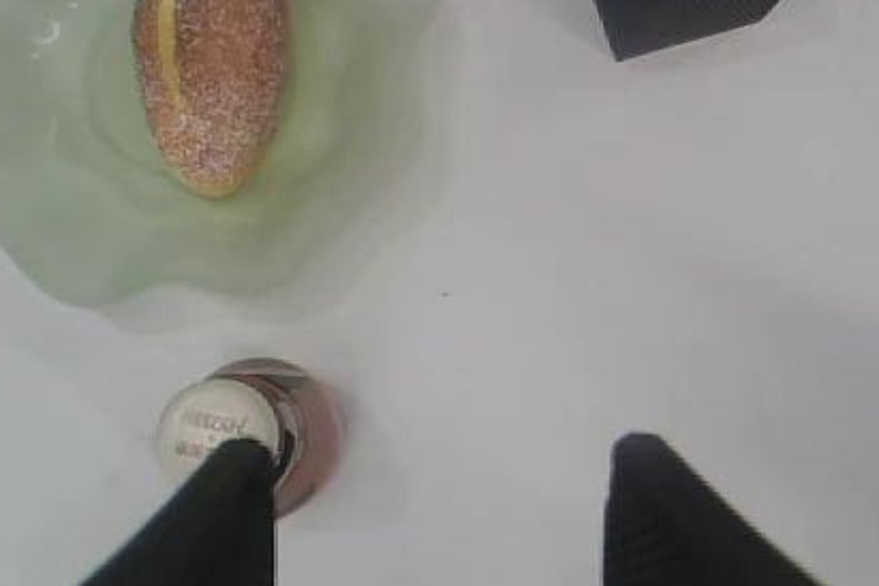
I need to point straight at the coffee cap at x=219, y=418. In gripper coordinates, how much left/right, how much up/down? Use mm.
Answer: The gripper should go 57 millimeters left and 74 millimeters down.
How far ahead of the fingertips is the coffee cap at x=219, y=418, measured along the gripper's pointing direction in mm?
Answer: Close to 144 millimeters.
